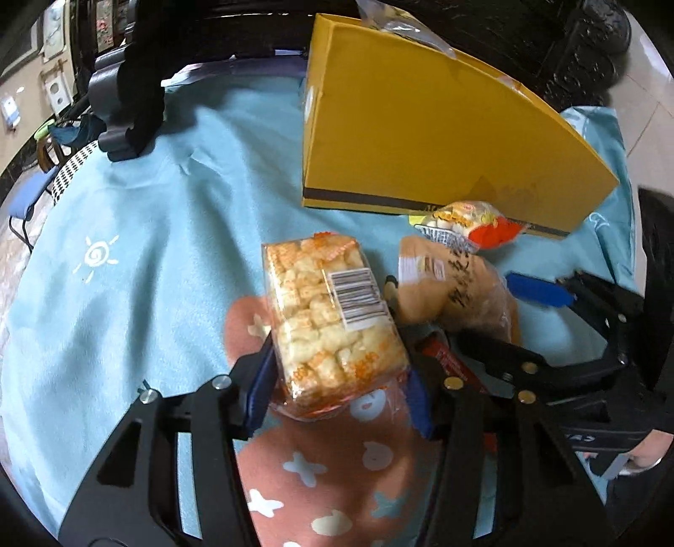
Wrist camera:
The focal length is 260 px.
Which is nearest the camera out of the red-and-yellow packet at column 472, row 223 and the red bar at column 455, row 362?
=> The red bar
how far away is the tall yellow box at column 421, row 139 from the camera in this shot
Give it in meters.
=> Approx. 0.128 meters
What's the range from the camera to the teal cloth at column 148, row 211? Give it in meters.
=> Approx. 0.144 meters
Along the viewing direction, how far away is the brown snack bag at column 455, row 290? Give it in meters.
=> Approx. 0.122 meters
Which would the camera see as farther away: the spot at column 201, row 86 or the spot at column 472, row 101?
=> The spot at column 201, row 86
